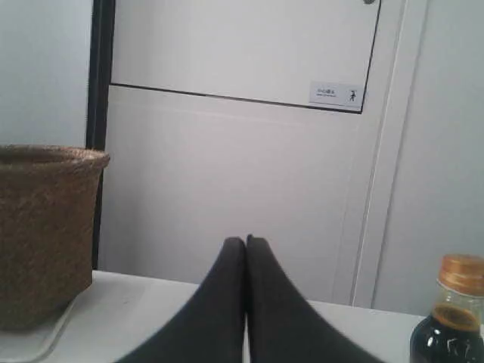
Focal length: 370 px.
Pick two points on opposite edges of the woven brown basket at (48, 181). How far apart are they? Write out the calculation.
True span ~ 28.4 cm
Opposite edges: (54, 147), (54, 310)
Span in pixels = 310 - 147 = 163 px
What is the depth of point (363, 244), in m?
1.10
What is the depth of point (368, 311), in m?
0.70
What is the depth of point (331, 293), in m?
1.15
